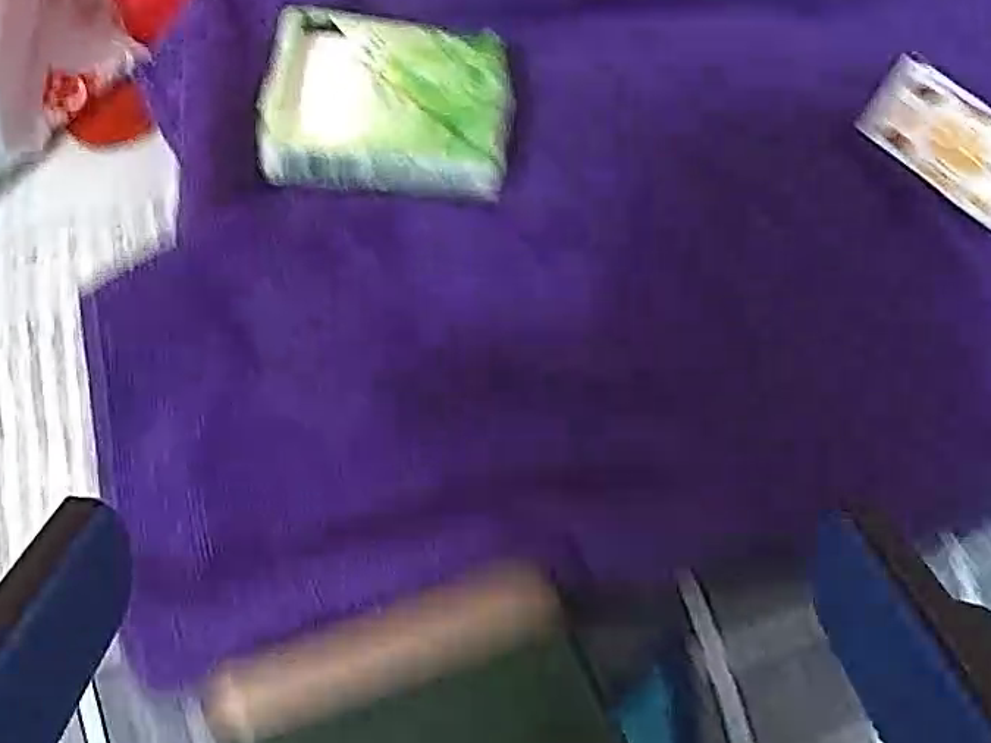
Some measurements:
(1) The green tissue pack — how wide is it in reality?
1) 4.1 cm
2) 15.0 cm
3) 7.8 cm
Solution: 3
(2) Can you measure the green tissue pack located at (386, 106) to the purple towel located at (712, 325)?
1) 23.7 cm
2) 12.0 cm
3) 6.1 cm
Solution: 2
